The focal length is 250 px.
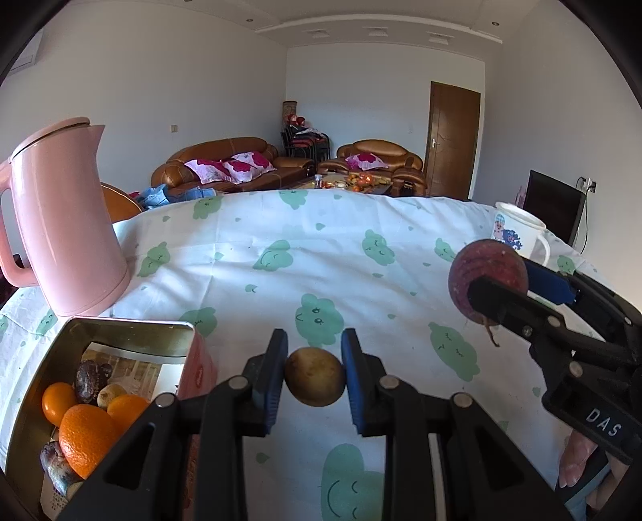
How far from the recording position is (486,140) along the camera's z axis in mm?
2702

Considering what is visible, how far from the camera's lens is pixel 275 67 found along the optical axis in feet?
10.236

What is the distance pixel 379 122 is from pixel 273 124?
71.24 inches

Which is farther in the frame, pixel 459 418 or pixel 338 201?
pixel 338 201

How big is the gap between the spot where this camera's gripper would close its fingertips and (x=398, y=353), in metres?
0.098

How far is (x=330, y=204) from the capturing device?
35.6 centimetres

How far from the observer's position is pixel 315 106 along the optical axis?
11.860ft

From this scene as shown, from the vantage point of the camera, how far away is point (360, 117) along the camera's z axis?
3.485 metres

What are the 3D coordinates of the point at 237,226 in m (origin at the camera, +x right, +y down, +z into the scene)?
(-0.108, -0.068, 0.329)

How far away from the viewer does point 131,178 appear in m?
1.783

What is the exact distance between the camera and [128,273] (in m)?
0.265

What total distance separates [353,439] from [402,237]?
30.0 centimetres

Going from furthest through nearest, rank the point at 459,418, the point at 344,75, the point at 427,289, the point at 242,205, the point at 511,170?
the point at 344,75 → the point at 511,170 → the point at 242,205 → the point at 427,289 → the point at 459,418

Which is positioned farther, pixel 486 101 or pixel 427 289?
pixel 486 101

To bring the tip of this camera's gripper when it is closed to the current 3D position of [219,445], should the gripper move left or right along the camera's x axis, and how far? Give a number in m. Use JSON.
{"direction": "left", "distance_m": 0.025}

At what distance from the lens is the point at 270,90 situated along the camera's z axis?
3250mm

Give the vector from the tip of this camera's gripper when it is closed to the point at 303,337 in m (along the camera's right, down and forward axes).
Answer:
(-0.009, 0.019, 0.076)

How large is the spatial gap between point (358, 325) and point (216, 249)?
0.692 feet

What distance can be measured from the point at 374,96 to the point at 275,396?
14.610ft

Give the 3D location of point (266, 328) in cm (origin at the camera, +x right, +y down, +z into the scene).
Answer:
(-4.2, 4.9, 21.3)

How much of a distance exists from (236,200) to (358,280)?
0.217 metres

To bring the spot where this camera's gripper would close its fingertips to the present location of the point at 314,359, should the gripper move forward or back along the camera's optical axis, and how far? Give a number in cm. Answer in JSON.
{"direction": "back", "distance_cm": 3.2}

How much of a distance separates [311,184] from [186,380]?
1.979 m

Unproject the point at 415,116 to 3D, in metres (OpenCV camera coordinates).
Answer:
(1.665, -2.584, 3.161)

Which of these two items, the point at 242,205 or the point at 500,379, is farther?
the point at 242,205

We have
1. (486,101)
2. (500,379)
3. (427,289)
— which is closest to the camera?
(500,379)

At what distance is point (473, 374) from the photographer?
164mm
